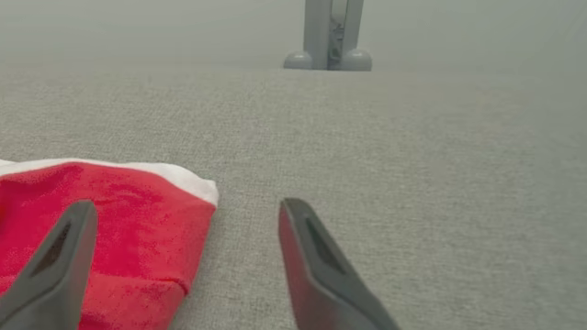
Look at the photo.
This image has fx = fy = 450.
Q: Checking: how far is the surface at (x=466, y=93) from my camera right now, in cm?
A: 33.1 cm
Q: Along the viewing direction, how far away is the surface at (x=337, y=300), in cm?
A: 8.2 cm
Q: Which of the two, the surface at (x=182, y=95) or the surface at (x=100, y=130), is further from the camera?
A: the surface at (x=182, y=95)
